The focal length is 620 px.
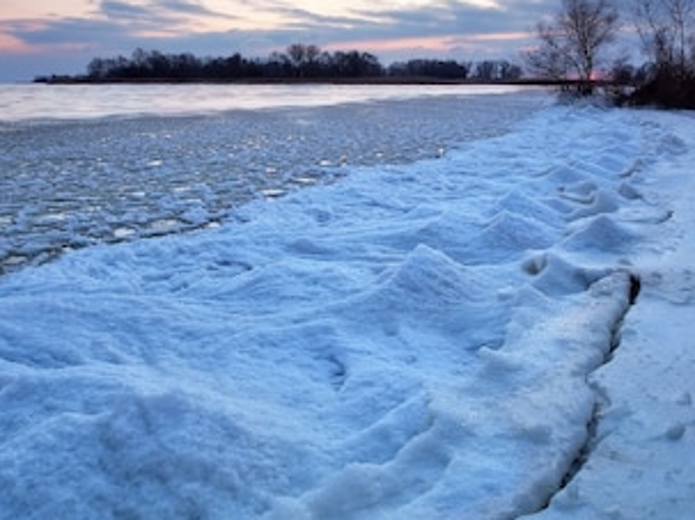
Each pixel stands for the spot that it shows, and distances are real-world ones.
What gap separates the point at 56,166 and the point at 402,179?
6068mm

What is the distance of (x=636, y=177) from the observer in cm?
836

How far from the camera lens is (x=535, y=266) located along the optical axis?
445 centimetres

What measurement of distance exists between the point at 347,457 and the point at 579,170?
7.35 metres

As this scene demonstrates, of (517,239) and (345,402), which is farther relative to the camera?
(517,239)

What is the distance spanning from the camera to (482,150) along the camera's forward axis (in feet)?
40.9

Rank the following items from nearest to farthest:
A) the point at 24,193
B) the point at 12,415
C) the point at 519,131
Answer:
the point at 12,415
the point at 24,193
the point at 519,131

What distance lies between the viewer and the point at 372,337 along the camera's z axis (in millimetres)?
3471

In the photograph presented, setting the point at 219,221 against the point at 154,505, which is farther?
the point at 219,221

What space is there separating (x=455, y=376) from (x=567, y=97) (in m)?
36.1

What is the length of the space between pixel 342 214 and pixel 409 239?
4.91ft

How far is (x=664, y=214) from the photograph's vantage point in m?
5.94

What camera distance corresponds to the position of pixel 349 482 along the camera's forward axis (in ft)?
7.06

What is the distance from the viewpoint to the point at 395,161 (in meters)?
11.2

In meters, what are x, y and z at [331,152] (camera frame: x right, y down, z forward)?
(-0.31, -2.25, 12.74)

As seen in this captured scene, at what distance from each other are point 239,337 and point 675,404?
215 cm

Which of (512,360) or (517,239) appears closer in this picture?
(512,360)

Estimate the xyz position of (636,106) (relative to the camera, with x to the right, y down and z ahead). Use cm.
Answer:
(1335, -712, 2783)

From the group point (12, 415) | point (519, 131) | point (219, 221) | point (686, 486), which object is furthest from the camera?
point (519, 131)

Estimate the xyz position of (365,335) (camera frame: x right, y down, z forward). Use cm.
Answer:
(11, 41, 350)

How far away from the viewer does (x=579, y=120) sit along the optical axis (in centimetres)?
2035

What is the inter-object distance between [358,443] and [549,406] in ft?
2.64

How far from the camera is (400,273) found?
13.0ft
